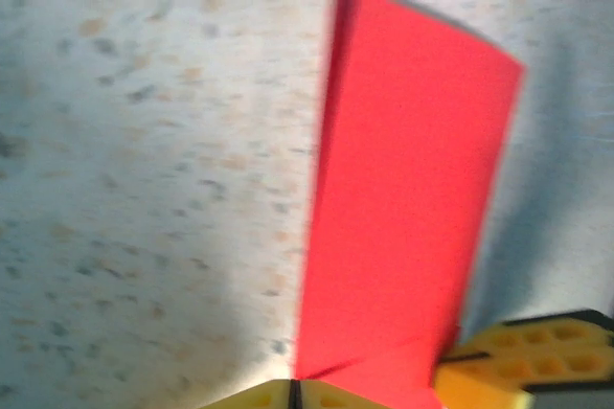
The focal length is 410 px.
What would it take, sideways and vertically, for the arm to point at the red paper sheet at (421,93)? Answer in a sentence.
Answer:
Move 3.6 cm right and 6.0 cm up to align with the red paper sheet.
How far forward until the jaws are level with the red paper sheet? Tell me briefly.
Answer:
Roughly 5.9 cm.
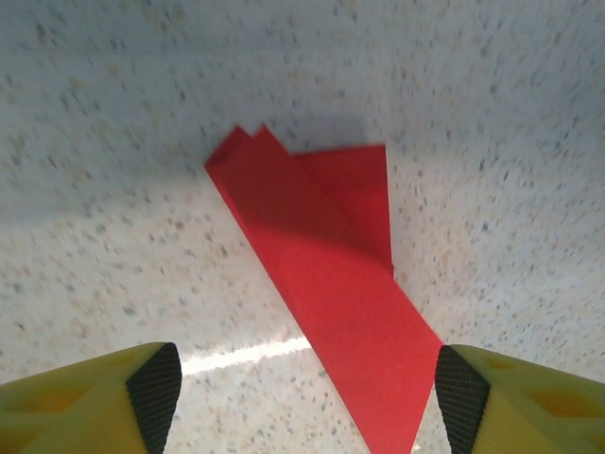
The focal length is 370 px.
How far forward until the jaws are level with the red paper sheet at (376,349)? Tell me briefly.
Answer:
Roughly 6.0 cm.
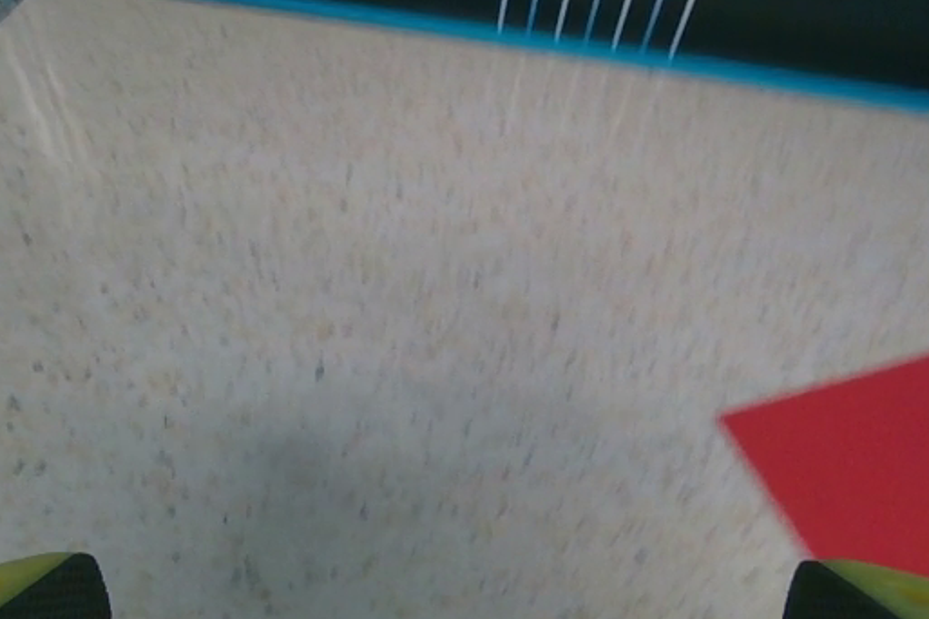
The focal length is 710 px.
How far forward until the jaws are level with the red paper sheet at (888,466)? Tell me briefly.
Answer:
Roughly 14.3 cm.
